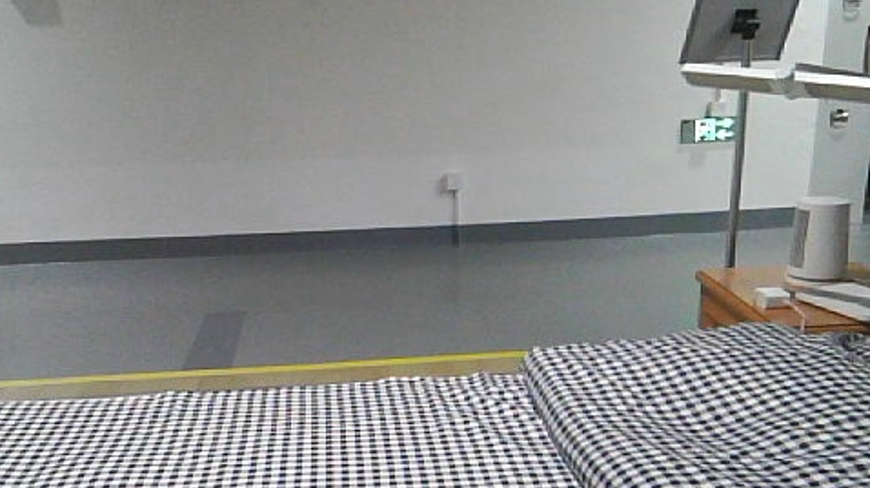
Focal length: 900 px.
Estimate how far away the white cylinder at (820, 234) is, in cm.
190.8
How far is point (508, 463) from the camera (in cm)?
121.7
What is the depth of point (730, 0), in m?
2.181
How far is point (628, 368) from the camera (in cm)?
136.0
